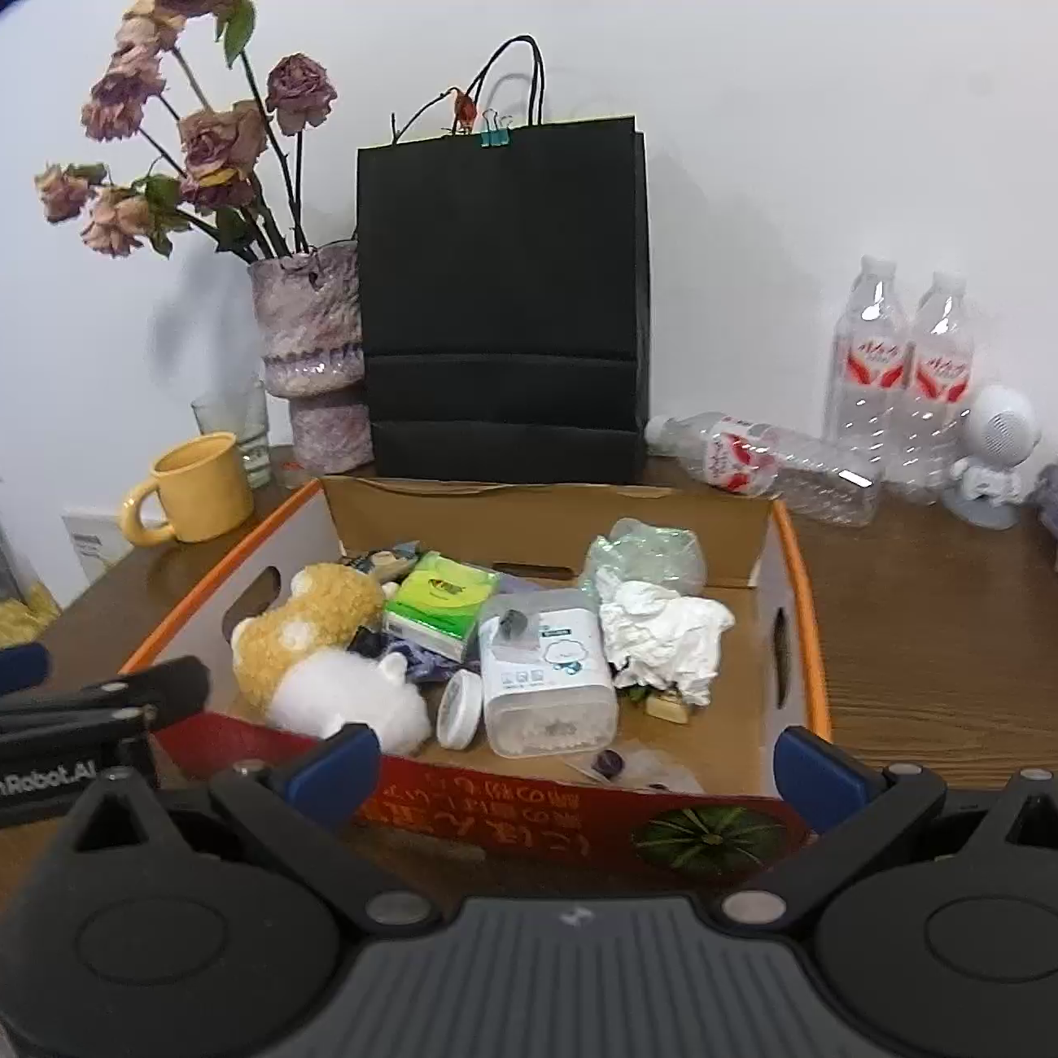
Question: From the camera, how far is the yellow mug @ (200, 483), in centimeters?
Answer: 47.6 cm, roughly.

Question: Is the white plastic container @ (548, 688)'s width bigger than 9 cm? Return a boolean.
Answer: False

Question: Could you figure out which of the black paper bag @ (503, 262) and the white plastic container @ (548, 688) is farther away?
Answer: Probably the black paper bag.

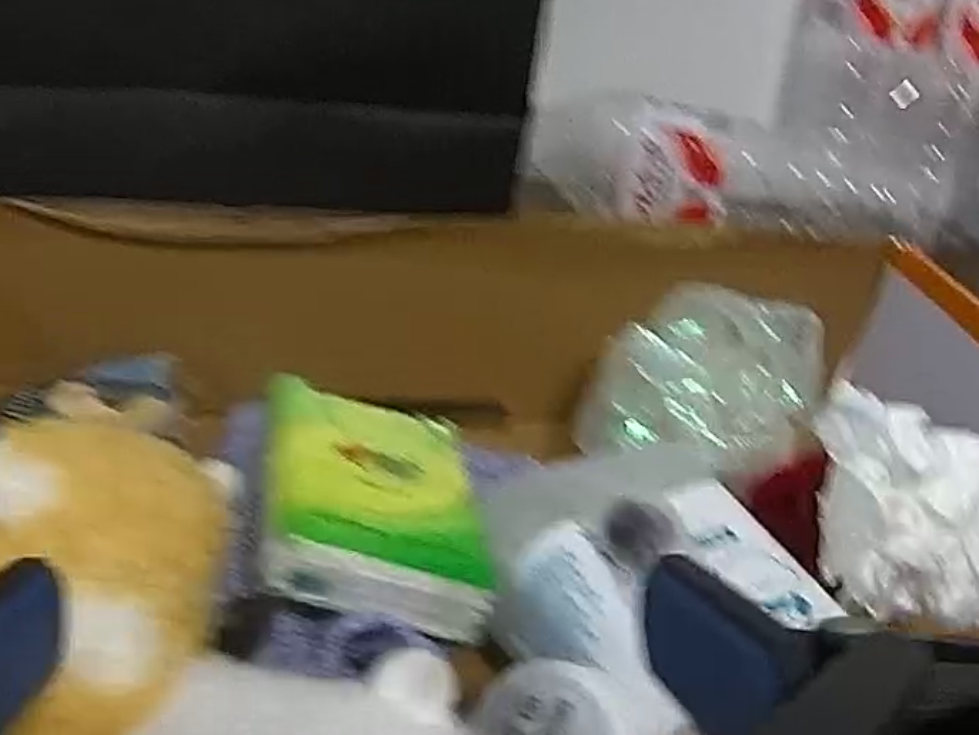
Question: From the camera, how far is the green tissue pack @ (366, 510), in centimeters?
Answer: 22.7 cm, roughly.

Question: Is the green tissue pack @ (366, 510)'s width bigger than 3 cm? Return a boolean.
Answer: True

